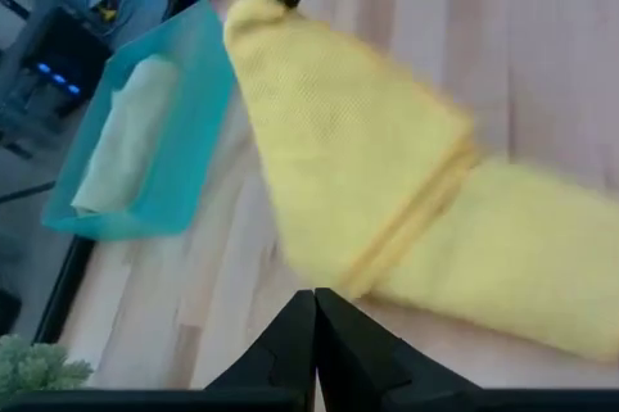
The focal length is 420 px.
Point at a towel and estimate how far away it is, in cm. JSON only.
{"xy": [441, 229], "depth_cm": 20.9}
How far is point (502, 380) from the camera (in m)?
0.201
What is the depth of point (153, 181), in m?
0.369
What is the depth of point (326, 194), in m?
0.225
